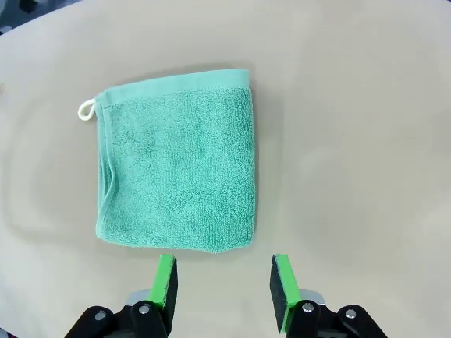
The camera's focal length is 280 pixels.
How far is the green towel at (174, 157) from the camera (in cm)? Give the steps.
Actual size ≈ 17.9 cm
Edges: (174, 76), (175, 248)
Apparent size = sqrt((175 - 174)^2 + (248 - 76)^2) = 172 px
Depth = focal length * actual size / apparent size = 280 * 17.9 / 172 = 29.1 cm
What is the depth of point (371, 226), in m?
0.271
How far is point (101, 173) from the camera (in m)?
0.309
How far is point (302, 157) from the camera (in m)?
0.273
